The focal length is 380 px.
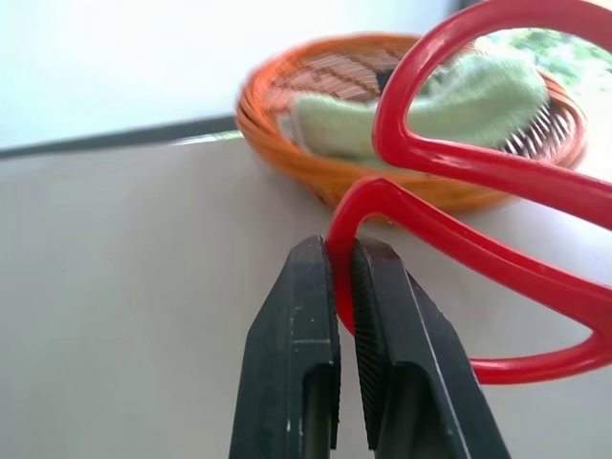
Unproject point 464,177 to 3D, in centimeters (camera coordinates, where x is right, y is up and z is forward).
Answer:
(3.5, 1.2, 8.4)

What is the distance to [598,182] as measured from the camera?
0.077 m

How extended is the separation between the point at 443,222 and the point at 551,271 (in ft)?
0.081

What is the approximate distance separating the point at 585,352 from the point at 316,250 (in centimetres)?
6.7

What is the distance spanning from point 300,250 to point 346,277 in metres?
0.015

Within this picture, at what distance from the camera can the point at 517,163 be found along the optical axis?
0.080 metres

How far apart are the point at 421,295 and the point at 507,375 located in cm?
4.7

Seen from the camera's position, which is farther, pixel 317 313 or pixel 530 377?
pixel 530 377

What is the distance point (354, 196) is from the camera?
0.088 metres

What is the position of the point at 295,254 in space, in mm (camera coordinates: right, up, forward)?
(-2, -5, 81)

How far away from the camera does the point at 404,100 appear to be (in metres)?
0.088

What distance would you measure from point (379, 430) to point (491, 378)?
0.045m

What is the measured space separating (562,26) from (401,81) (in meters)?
0.039

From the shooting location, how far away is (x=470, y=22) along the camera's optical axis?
0.285 ft

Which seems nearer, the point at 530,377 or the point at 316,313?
the point at 316,313

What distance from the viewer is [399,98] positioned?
8.7 cm

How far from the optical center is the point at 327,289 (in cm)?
6.9

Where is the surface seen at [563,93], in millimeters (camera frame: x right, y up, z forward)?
(210, 113, 304)

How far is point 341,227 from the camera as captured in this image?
8.7 centimetres

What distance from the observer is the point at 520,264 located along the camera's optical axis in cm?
8.2
